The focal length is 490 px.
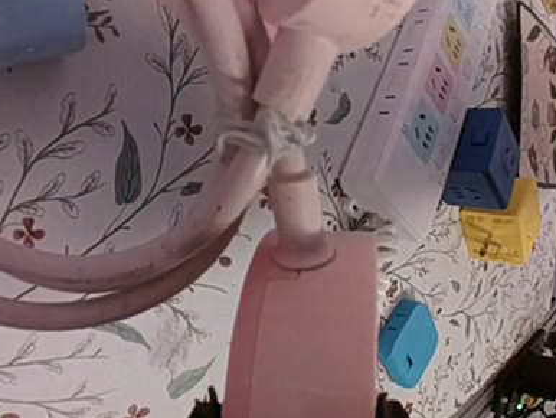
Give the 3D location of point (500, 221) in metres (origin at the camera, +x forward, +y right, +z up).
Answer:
(0.402, 0.195, -0.013)

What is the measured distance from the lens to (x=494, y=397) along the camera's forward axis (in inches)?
22.49

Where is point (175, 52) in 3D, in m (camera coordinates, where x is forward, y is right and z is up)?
(0.213, -0.047, 0.071)

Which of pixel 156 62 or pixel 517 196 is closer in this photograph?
pixel 156 62

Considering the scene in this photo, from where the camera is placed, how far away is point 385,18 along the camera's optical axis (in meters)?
0.075

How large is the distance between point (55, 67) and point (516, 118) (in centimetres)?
50.4

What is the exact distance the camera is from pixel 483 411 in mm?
550

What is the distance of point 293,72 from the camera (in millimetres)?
80

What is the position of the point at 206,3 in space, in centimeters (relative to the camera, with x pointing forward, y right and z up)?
(7.8, -1.2, 3.5)

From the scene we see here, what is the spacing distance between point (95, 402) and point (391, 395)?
257mm

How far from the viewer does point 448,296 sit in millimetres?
433

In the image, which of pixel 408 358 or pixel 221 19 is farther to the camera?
pixel 408 358

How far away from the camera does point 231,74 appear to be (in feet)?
0.273

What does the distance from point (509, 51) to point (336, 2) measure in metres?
0.517

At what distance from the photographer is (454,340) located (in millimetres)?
453

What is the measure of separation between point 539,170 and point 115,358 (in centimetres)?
54.7

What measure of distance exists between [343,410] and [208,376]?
181mm

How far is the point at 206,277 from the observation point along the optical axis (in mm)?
240

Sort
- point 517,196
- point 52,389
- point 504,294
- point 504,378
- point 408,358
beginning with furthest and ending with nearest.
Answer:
point 504,378
point 504,294
point 517,196
point 408,358
point 52,389

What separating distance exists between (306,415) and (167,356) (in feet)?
0.536

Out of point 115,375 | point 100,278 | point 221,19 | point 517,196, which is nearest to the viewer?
point 221,19

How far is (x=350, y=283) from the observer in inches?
3.73
